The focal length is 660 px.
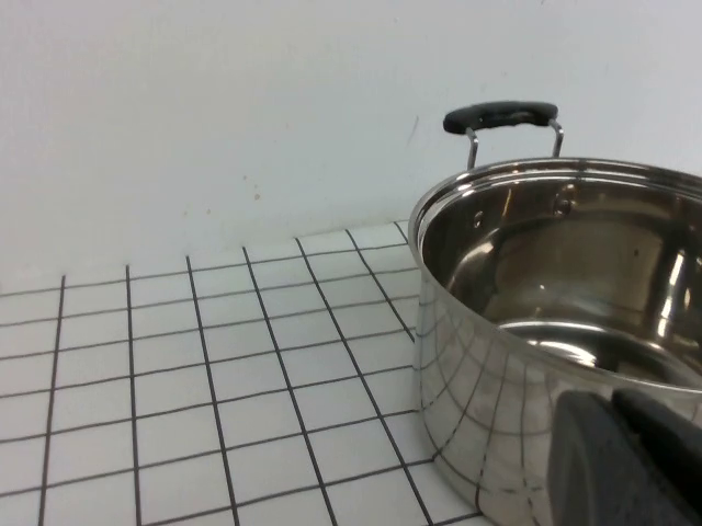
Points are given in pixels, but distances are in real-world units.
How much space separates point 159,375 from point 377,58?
28.7 centimetres

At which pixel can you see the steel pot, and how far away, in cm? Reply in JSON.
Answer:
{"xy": [514, 273], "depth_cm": 44.1}

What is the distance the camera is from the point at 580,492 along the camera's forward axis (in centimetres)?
9.1

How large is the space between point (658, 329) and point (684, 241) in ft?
0.191

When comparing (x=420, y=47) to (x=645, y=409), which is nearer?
(x=645, y=409)

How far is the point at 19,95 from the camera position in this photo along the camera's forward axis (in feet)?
1.459

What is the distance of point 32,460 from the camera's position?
352 millimetres

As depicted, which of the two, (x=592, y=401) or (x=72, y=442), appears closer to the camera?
(x=592, y=401)

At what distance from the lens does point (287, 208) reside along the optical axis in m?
0.548

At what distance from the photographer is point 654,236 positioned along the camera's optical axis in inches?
16.64

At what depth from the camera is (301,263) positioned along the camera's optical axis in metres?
0.528

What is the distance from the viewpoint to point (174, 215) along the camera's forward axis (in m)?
0.513

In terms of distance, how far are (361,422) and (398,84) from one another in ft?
0.933

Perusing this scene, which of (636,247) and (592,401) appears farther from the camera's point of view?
(636,247)

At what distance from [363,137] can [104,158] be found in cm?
20.0

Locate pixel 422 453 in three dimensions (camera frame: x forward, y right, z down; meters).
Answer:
(0.368, 0.042, 0.101)

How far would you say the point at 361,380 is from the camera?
0.415 m

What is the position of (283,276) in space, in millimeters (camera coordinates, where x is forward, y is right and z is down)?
(512, -49, 4)
